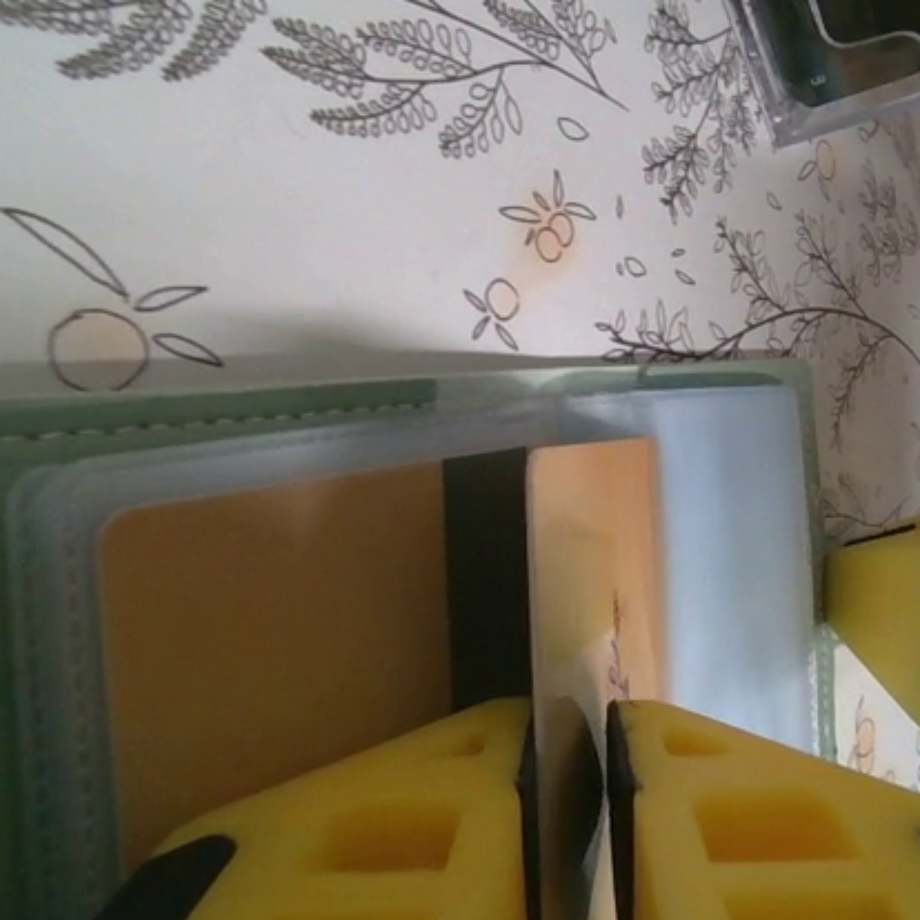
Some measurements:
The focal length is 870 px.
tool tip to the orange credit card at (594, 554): 2 centimeters
